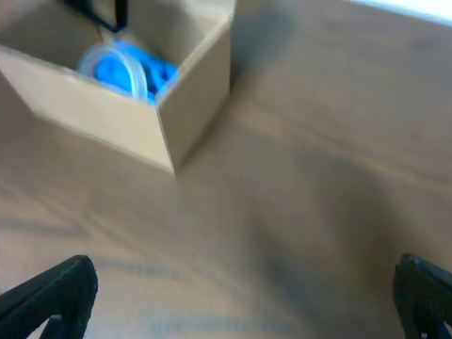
Whether the box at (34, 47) is to the gripper's right. Return a boolean.
false
Along the gripper's pointing direction, would the box lie beyond a 500 mm advance? Return a boolean.
false
For pointing straight at the box, is the needed shift up or down in the camera frame?
up
